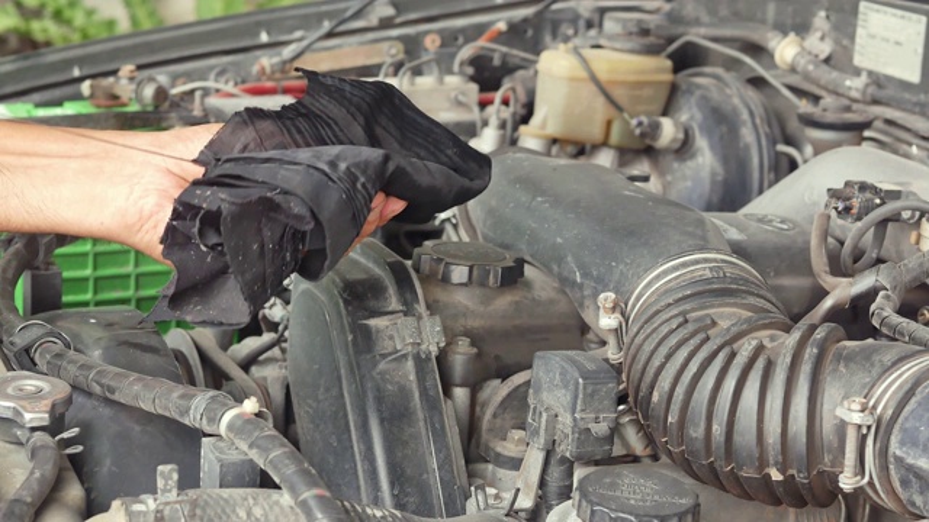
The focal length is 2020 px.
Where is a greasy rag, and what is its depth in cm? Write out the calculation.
Position in the image: (304, 193)
Edges: (150, 315), (434, 121)
Span in pixels = √((434 - 150)² + (315 - 121)²) = 344 px
Physical span ≈ 21.4 cm
Depth = focal length · physical span / span in pixels = 2020 · 21.4 / 344 = 125.7 cm
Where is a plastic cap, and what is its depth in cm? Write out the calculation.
Position in the image: (468, 263)
Edges: (412, 257), (523, 270)
Span in pixels = √((523 - 412)² + (270 - 257)²) = 112 px
Physical span ≈ 8.0 cm
Depth = focal length · physical span / span in pixels = 2020 · 8.0 / 112 = 144.3 cm
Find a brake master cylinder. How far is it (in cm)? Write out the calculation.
Position in the image: (588, 103)
Edges: (520, 128), (672, 79)
Span in pixels = √((672 - 520)² + (128 - 79)²) = 160 px
Physical span ≈ 14.5 cm
Depth = focal length · physical span / span in pixels = 2020 · 14.5 / 160 = 183.1 cm
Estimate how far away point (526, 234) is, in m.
1.509
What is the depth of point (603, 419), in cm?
127.2
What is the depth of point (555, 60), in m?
1.838
